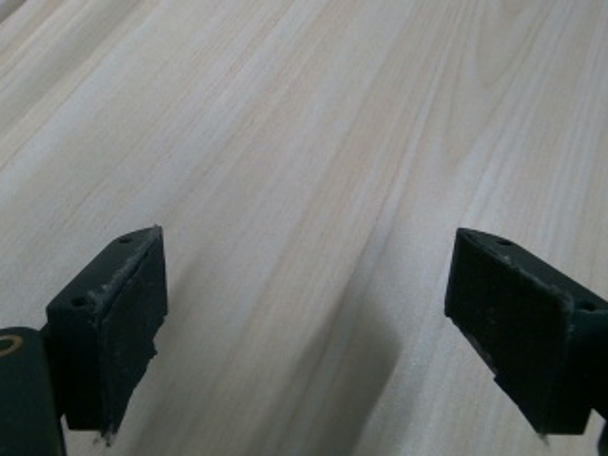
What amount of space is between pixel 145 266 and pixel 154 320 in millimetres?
13

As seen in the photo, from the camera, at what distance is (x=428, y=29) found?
16.7cm

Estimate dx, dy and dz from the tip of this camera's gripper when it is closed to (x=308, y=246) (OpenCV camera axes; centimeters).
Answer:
(0.1, -0.2, 1.2)

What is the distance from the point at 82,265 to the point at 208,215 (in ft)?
0.123

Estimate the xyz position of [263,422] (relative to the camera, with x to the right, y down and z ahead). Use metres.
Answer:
(-0.011, 0.051, 0.106)

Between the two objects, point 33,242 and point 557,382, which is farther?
point 33,242

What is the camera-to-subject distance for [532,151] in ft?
0.513

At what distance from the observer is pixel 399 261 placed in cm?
13.0

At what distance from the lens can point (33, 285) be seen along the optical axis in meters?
0.105

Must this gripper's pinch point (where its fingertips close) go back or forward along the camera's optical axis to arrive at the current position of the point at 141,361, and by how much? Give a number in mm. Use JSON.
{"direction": "back", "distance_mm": 36}

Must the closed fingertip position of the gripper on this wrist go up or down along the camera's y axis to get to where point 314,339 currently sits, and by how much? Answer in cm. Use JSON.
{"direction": "down", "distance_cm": 2.4}

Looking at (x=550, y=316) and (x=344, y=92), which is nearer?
(x=550, y=316)

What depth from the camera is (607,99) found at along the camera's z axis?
173 millimetres

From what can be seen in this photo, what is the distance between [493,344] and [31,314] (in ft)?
0.362

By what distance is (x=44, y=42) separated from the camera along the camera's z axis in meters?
0.129

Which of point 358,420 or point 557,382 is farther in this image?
point 358,420

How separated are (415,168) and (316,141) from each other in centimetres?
3.5

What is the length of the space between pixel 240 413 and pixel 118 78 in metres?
0.110

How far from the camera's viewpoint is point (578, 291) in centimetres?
7.0

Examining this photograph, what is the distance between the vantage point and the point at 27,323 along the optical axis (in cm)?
10.1

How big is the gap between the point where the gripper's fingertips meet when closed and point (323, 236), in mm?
16

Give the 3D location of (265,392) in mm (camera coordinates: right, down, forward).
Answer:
(-11, 44, 109)

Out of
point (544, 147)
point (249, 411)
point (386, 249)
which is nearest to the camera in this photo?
point (249, 411)

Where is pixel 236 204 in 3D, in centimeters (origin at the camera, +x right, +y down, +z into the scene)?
(-2.1, -0.7, 12.5)

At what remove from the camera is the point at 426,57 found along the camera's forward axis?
16.1cm

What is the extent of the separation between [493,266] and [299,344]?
5.6cm

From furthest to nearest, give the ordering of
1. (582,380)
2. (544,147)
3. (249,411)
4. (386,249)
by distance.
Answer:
(544,147) → (386,249) → (249,411) → (582,380)
